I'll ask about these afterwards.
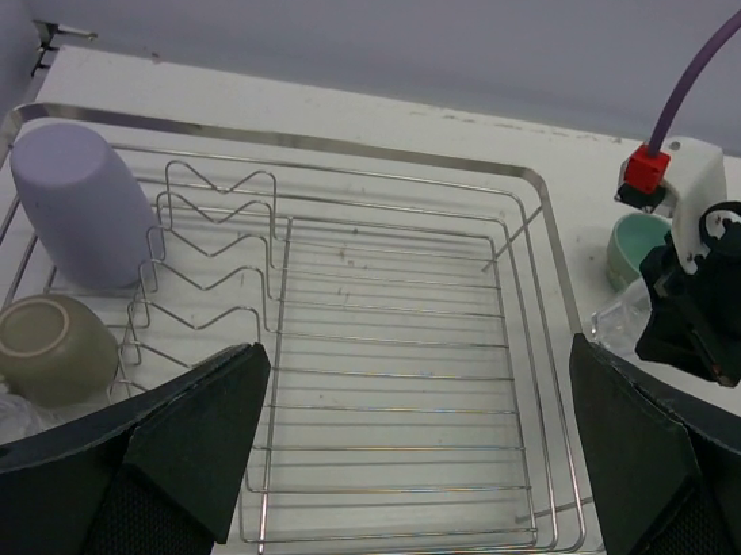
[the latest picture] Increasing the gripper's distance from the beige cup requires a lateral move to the right.
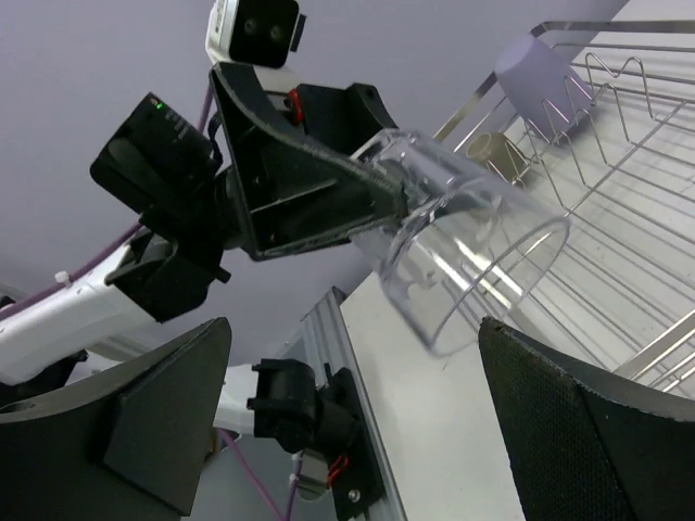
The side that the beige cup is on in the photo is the right.
